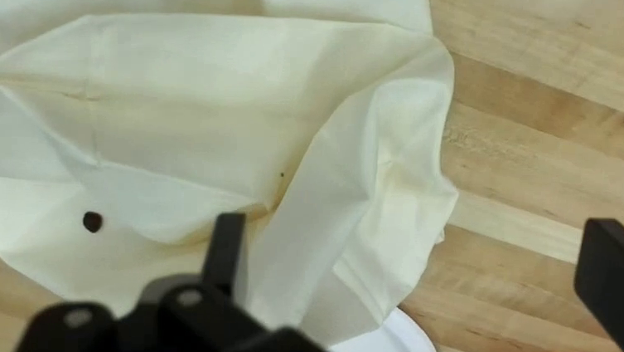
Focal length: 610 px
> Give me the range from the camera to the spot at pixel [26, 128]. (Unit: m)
0.277
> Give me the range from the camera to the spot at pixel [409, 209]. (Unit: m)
0.299
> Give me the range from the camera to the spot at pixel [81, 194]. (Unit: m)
0.394
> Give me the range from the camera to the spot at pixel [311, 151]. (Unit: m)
0.290
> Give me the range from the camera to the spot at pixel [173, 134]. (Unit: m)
0.279
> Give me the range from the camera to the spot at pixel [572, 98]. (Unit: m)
0.327
